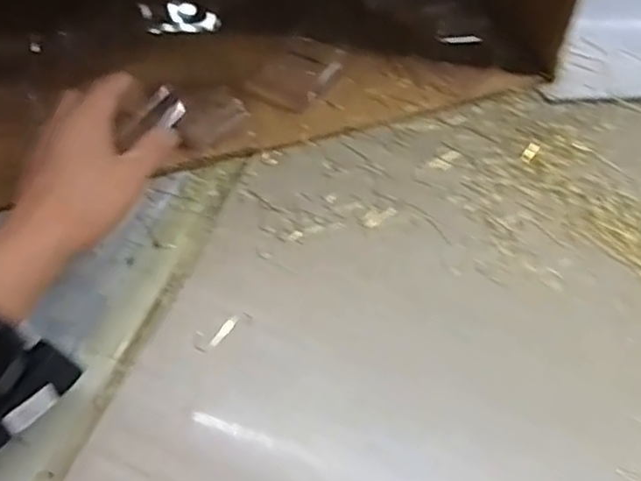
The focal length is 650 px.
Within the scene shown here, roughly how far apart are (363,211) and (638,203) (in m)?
0.217

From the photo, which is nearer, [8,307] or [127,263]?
[8,307]

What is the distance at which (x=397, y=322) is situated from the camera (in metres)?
0.463

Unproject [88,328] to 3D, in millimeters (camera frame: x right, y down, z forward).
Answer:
(-164, 62, 462)

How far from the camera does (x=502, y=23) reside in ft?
1.965

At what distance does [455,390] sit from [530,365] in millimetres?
52

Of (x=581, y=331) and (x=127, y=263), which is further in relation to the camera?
(x=127, y=263)

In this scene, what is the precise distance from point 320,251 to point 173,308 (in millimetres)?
116

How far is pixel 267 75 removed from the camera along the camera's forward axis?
59.6 cm

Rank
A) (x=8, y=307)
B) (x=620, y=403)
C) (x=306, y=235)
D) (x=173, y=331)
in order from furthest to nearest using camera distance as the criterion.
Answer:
(x=306, y=235), (x=173, y=331), (x=620, y=403), (x=8, y=307)

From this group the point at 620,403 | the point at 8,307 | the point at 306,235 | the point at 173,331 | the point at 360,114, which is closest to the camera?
the point at 8,307

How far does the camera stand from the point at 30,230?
36.8 centimetres

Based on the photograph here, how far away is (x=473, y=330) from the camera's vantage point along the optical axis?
453 mm

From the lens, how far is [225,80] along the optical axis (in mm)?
584

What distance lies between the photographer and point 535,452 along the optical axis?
0.397m

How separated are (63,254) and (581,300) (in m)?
0.345

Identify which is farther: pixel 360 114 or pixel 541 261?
pixel 360 114

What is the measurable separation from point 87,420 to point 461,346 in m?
0.252

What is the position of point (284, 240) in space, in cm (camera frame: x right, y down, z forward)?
(-2.8, 0.0, 50.4)

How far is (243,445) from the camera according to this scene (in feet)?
1.390

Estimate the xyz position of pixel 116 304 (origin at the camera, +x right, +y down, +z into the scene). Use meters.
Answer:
(-0.149, 0.047, 0.474)

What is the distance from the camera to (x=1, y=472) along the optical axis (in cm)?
39.4

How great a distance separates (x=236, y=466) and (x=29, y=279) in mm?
173
